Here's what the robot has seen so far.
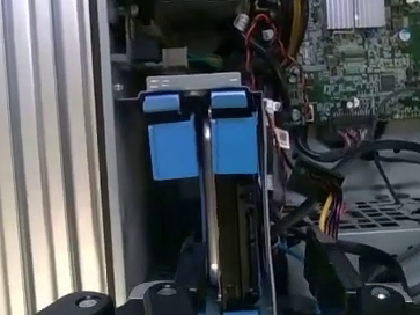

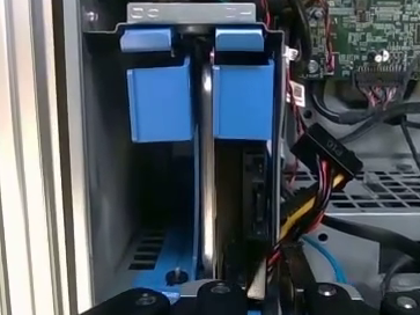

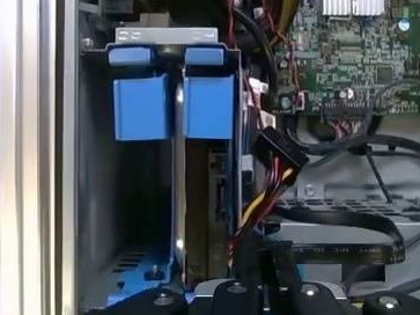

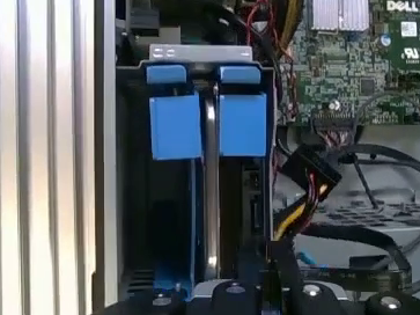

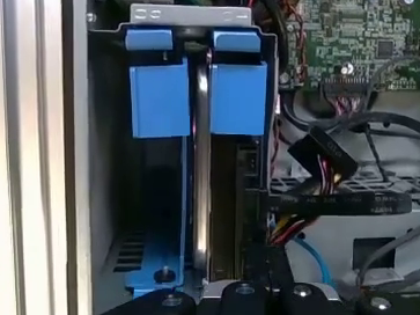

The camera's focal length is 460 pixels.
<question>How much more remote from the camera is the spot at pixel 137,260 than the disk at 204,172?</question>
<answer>It's 4.9 cm farther away.</answer>
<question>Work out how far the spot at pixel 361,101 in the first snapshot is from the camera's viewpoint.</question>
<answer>The depth is 34.5 cm.</answer>
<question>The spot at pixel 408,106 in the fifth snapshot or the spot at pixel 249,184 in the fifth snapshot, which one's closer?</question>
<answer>It looks like the spot at pixel 249,184 in the fifth snapshot is nearer.</answer>
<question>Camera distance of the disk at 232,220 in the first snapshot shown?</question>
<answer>Somewhere near 22.3 cm.</answer>
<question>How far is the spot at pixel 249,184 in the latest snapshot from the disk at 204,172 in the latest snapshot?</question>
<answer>Around 1.8 cm.</answer>
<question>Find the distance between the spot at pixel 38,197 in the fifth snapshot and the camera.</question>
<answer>About 32.3 cm.</answer>
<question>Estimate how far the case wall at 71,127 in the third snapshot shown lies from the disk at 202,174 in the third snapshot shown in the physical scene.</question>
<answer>Roughly 5.8 cm.</answer>
